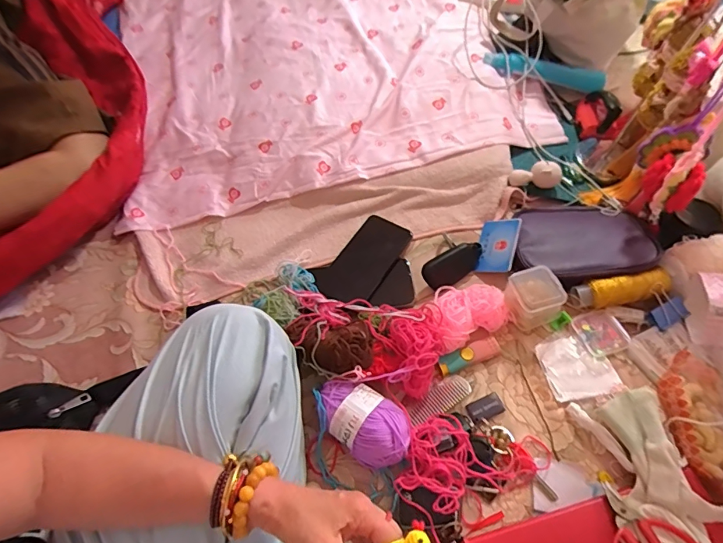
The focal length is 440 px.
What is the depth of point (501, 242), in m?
0.611
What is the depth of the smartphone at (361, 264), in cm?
62.4
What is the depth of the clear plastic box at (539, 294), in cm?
55.0
